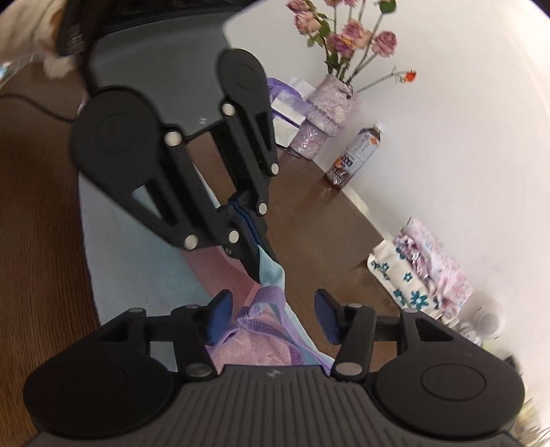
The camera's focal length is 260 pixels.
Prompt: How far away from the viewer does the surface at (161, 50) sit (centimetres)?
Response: Around 9.0 centimetres.

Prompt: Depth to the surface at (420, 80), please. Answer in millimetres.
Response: Roughly 527 millimetres from the viewpoint.

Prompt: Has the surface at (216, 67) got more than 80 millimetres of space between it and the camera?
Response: yes

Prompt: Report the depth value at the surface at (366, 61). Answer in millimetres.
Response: Approximately 524 millimetres.

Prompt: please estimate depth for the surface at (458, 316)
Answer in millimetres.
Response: That's 477 millimetres.

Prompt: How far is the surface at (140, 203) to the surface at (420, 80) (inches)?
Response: Around 29.3 inches.

